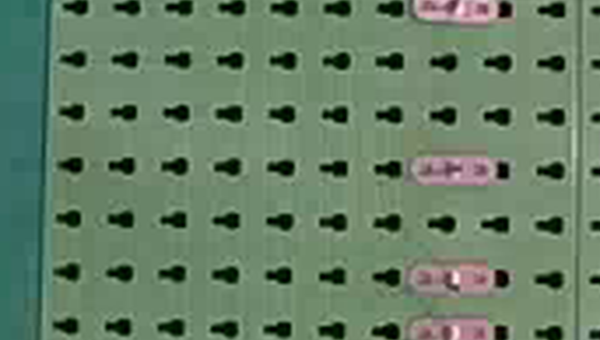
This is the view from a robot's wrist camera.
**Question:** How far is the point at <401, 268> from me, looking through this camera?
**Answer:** 69.6 cm.

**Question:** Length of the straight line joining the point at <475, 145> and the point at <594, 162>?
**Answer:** 11.1 cm.

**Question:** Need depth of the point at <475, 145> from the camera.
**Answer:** 68.4 cm.

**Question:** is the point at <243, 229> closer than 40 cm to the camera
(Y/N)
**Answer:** N.

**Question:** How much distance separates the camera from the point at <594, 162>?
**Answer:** 65.7 cm.

